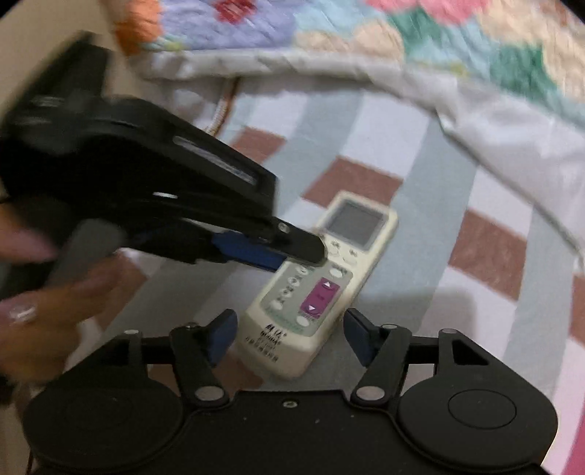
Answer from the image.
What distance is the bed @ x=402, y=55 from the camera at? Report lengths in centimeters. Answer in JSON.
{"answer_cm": 18.3}

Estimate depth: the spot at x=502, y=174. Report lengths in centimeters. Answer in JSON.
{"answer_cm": 19.2}

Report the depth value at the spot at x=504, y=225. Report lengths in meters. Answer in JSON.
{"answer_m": 0.187}

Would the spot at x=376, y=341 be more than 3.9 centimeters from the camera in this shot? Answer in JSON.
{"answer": true}

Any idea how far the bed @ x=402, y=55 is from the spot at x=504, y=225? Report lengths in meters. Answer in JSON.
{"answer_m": 0.180}

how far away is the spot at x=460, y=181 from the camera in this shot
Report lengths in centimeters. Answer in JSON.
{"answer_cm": 21.5}

